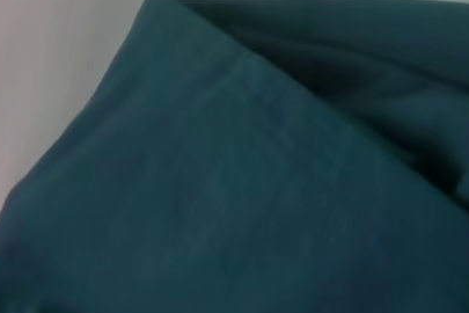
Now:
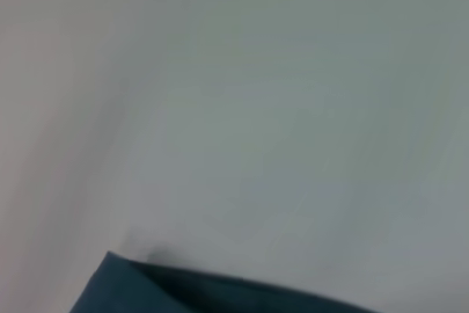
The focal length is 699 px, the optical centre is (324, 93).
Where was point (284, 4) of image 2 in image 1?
out of view
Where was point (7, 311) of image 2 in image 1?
[82, 67]
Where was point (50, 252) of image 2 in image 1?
[113, 10]
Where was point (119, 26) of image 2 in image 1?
out of view
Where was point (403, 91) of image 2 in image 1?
out of view
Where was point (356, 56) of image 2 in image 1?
out of view
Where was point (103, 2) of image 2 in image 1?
out of view
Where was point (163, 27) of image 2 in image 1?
out of view
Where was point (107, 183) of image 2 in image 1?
out of view
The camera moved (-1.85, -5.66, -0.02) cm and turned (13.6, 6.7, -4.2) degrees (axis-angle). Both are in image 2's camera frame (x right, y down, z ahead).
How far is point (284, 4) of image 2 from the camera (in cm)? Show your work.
Match in image 1: out of view, so can't triangulate
Depth ~ 42.7 cm
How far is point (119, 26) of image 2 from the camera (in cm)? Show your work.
Match in image 1: out of view, so can't triangulate
Depth ~ 51.0 cm
